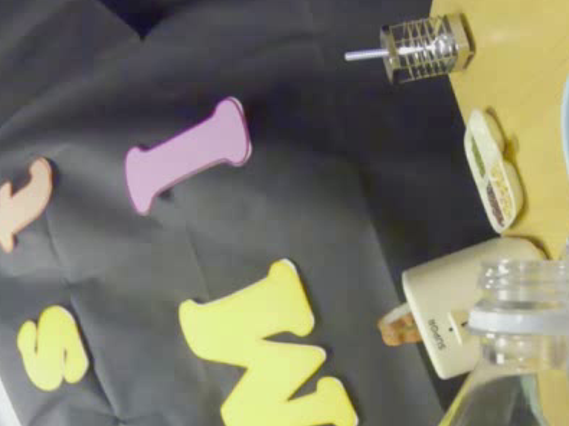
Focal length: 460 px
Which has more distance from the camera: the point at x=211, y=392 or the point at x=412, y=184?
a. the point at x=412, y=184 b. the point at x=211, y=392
b.
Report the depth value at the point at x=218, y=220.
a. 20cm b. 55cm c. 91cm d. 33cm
c.
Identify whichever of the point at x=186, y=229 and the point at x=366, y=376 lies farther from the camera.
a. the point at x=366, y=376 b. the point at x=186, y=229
b.
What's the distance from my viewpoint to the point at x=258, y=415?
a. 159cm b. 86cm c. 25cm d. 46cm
b.
